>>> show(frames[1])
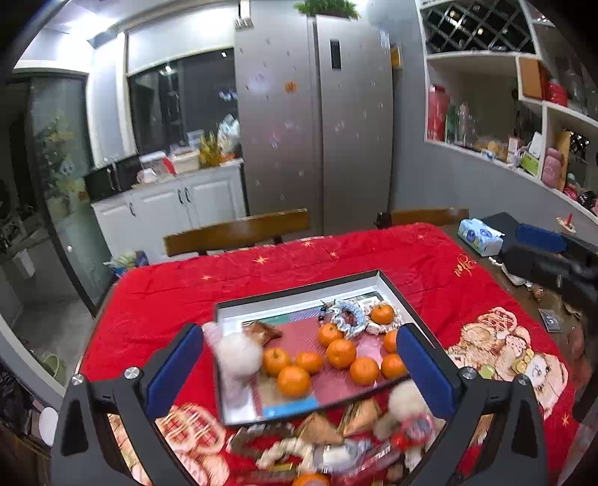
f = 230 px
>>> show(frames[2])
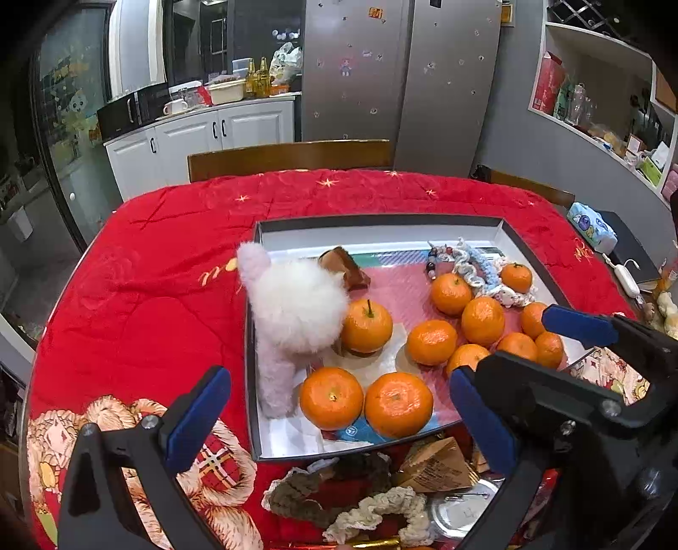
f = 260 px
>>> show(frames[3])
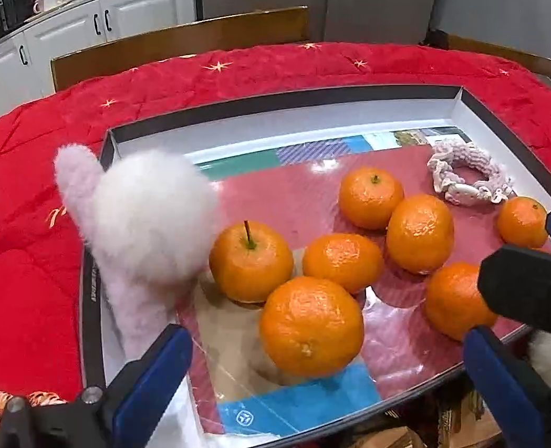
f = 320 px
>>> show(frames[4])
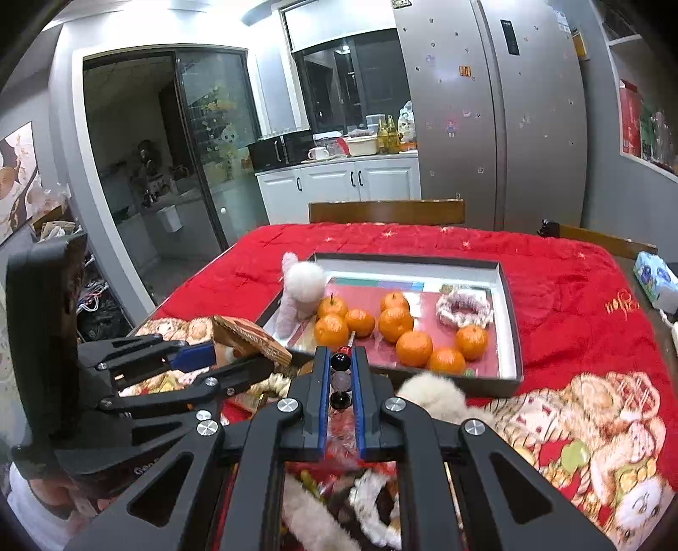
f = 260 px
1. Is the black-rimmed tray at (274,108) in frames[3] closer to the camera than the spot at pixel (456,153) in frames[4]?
yes
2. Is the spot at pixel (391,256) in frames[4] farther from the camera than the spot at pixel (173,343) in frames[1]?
yes
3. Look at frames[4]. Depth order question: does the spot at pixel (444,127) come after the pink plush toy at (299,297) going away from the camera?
yes
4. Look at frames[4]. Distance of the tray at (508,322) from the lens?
approx. 26 cm
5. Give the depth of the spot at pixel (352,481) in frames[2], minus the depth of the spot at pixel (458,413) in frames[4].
-3 cm
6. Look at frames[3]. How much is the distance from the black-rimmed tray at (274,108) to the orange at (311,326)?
approx. 17 cm
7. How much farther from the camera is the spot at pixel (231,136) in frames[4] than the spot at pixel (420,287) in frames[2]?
151 cm
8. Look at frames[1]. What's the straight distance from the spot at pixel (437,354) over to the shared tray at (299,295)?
approx. 33 cm
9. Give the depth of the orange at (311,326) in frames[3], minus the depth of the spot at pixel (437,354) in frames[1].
4 cm
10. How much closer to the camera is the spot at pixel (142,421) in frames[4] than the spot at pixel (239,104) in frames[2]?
103 cm
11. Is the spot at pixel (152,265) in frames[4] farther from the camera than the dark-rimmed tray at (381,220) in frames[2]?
yes
